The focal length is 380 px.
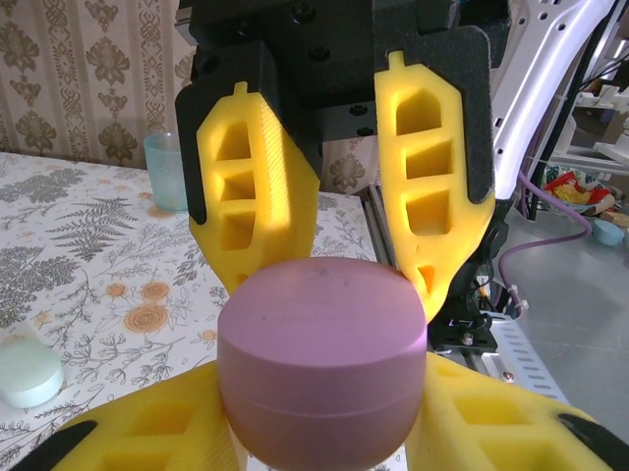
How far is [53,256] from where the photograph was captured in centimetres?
43.0

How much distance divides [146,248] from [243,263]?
1.355 ft

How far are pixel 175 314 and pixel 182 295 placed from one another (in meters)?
0.028

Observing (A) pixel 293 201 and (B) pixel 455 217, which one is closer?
(B) pixel 455 217

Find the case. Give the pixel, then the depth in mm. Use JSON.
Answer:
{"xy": [322, 334], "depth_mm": 65}

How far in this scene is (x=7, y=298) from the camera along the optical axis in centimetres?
36.8

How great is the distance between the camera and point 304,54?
0.112m

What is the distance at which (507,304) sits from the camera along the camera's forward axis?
1.569 ft

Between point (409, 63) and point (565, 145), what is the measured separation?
119.4 centimetres

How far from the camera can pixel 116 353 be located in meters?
0.334

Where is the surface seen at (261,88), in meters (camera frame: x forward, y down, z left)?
(0.099, -0.038, 0.015)

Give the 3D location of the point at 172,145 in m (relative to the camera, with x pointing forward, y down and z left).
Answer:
(0.551, -0.131, 0.210)

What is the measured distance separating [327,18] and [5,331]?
0.394 m

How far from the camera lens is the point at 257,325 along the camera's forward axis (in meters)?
0.069

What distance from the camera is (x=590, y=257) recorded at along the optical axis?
626mm

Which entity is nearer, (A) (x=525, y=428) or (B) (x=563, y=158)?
(A) (x=525, y=428)

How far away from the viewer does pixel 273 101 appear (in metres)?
0.103

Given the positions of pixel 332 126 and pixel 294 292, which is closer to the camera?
pixel 294 292
